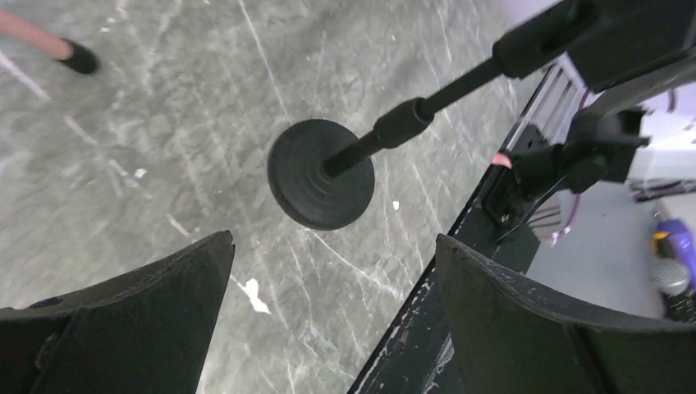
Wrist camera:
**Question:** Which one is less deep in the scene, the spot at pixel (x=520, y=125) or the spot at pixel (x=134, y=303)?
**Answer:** spot at pixel (x=134, y=303)

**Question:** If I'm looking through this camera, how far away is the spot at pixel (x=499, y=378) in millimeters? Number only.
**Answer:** 86

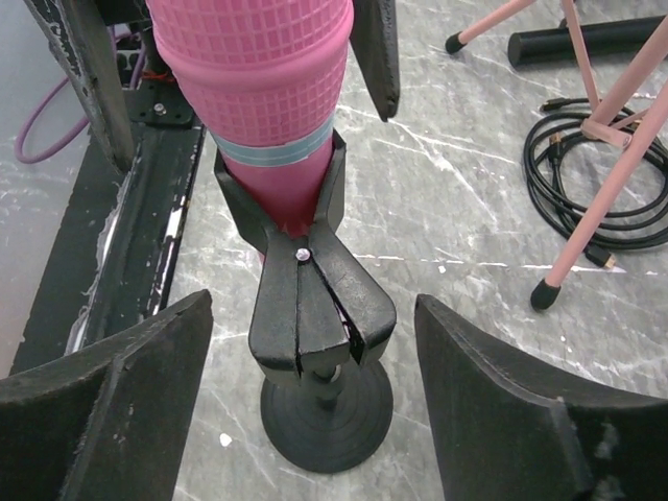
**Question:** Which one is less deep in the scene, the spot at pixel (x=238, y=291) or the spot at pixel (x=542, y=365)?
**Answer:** spot at pixel (x=542, y=365)

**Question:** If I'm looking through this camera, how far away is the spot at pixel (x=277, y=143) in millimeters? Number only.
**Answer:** 113

